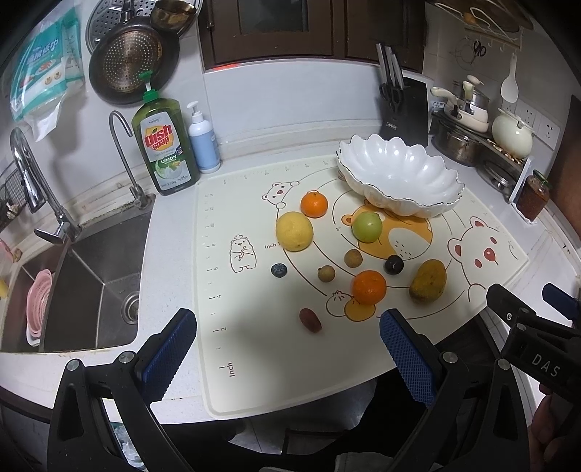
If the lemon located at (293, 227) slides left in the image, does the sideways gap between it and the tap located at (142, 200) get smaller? yes
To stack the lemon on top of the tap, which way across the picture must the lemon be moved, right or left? left
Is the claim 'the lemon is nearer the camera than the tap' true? yes
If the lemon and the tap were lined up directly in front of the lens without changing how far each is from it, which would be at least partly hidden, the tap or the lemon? the tap
